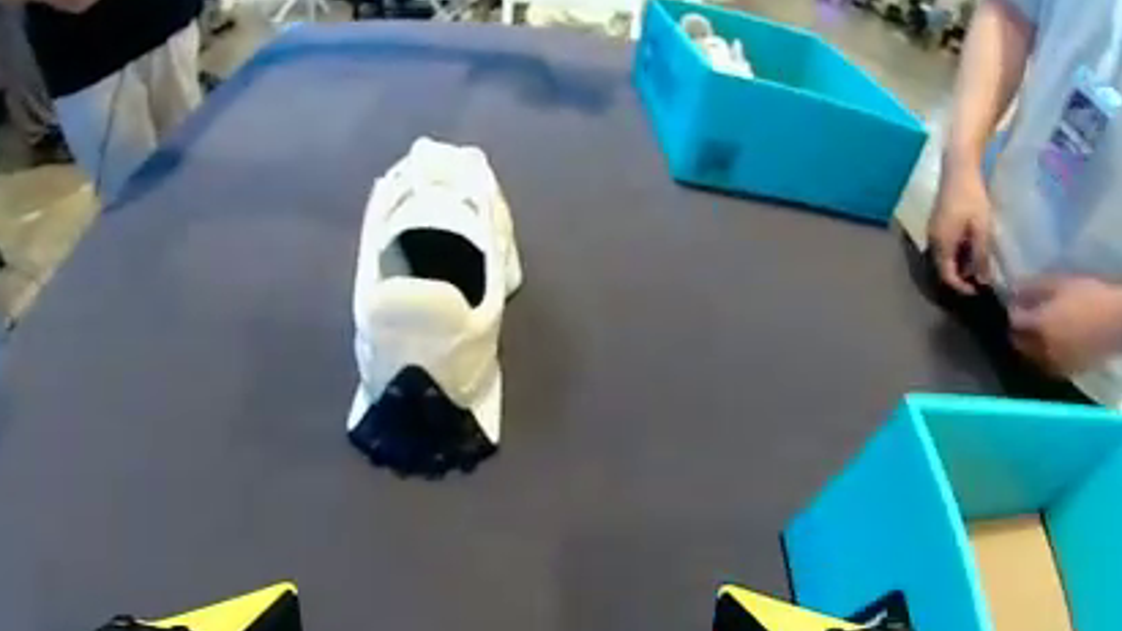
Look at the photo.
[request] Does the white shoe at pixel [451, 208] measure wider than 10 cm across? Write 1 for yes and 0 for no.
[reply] 0
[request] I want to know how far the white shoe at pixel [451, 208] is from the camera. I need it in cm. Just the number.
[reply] 32.8
